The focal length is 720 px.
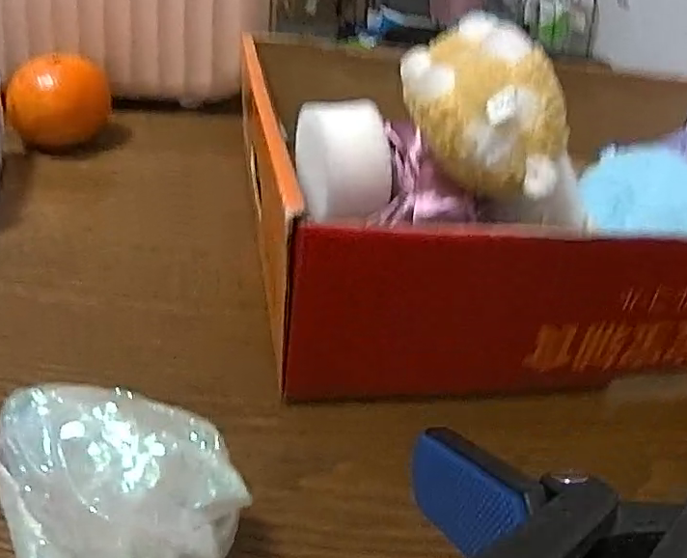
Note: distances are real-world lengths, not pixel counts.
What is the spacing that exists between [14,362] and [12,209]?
0.125 m

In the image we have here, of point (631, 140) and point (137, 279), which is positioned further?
point (631, 140)

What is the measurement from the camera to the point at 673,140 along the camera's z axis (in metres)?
0.405

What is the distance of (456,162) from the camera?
0.829 feet

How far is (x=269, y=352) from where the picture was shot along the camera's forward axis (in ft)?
0.881

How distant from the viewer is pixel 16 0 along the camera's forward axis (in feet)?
1.353

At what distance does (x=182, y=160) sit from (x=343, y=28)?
3.366 m

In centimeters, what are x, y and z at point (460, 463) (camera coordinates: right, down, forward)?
(2.2, 3.2, 12.5)

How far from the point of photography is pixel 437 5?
2683 millimetres

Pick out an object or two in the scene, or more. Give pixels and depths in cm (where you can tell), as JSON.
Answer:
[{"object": "crumpled clear plastic bag", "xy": [114, 511]}, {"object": "white roll", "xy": [341, 153], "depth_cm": 31.2}, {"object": "box", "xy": [558, 308], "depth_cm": 24.0}, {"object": "yellow-and-white plush toy", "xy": [490, 105], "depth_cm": 23.5}]

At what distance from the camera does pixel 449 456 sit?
0.128m

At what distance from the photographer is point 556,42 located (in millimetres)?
1887

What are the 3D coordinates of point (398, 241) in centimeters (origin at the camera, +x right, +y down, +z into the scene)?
(1.6, -1.1, 21.3)

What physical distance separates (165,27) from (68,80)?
0.083 metres

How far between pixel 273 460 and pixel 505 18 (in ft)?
7.000

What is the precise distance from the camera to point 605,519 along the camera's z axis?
0.300 feet

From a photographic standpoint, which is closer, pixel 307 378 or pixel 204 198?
pixel 307 378

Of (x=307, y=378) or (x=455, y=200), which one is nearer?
(x=307, y=378)
